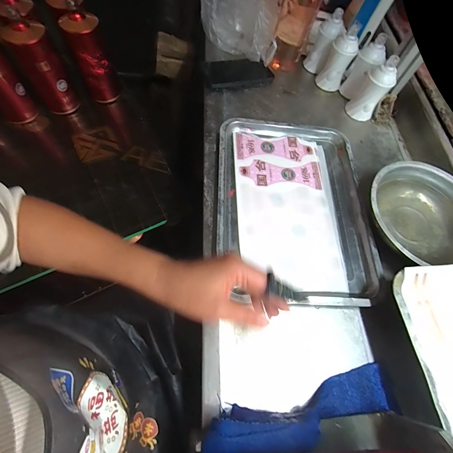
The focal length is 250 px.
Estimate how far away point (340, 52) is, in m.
0.524
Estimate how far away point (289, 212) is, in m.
0.413
